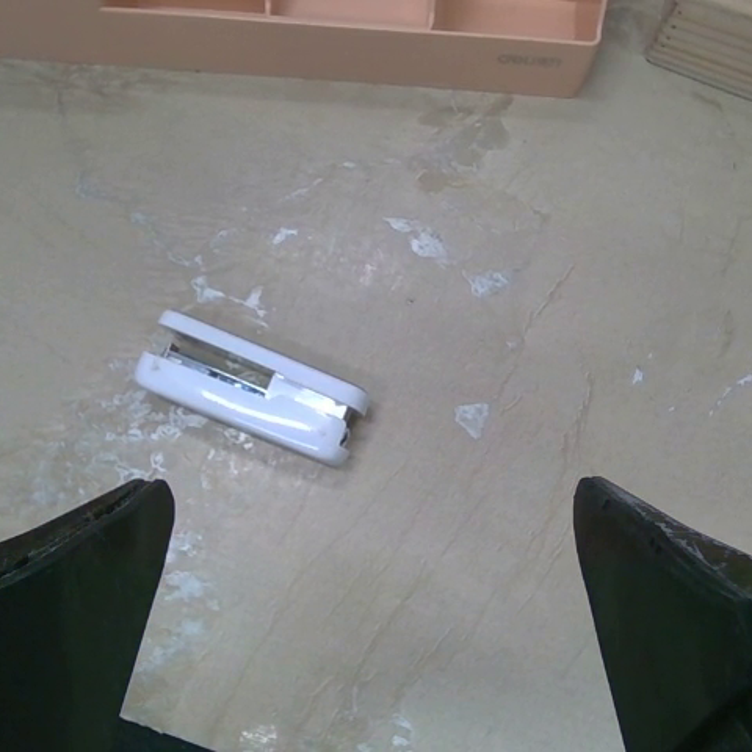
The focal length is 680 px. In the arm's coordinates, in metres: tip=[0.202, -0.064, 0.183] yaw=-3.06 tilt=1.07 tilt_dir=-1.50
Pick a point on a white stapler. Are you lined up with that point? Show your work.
White stapler: pixel (231, 379)
Where the gripper would land, going straight down: (374, 524)
Gap right in the image ~ -0.065 m
Gap up in the image ~ 0.062 m
Image right, in the arm's axes = (cos(yaw), sin(yaw)) = (cos(-3.06), sin(-3.06)) = (-0.997, -0.082)
Image up, in the arm's axes = (-sin(yaw), cos(yaw)) = (0.082, -0.997)
Move = gap right * image right + gap up * image up = -0.065 * (-0.997, -0.082) + 0.062 * (0.082, -0.997) = (0.070, -0.056) m
New position = tip + move = (0.202, -0.064) + (0.070, -0.056) = (0.272, -0.120) m
Length of the move = sqrt(0.070**2 + (-0.056)**2) = 0.090 m
Lined up (within 0.02 m)? 0.090 >= 0.02, so no
